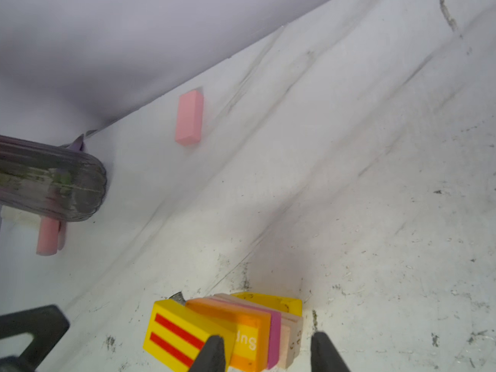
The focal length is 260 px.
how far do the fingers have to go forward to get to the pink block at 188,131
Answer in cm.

Approx. 25.2 centimetres.

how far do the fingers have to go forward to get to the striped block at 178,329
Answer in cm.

Approx. 4.2 centimetres.

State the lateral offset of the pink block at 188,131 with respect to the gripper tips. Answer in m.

About 0.087 metres to the left, I think.

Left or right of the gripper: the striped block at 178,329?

From what I can see, left.

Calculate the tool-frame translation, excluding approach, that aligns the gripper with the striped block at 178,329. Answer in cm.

It's 4.9 centimetres to the left and 4.4 centimetres down in the gripper's frame.

